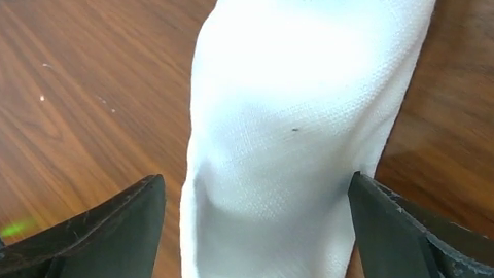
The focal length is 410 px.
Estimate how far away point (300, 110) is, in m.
0.117
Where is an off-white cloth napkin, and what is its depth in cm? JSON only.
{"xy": [310, 40], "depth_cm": 11.4}
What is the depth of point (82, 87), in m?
0.253
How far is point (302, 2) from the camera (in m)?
0.114
